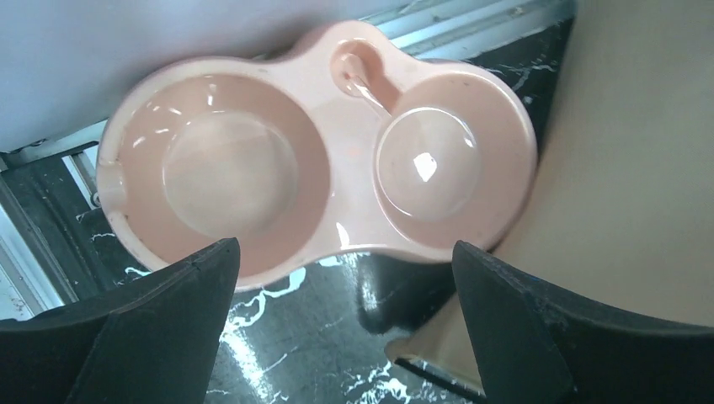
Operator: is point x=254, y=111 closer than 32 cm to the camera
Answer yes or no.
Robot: Yes
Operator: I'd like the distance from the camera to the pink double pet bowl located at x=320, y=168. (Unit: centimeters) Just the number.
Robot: 24.3
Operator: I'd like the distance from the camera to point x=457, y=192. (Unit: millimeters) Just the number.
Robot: 304
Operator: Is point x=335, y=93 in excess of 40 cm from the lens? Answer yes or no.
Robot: No
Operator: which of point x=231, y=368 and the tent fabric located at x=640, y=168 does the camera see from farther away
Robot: point x=231, y=368
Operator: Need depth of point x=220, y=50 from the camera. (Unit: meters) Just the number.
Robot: 0.226
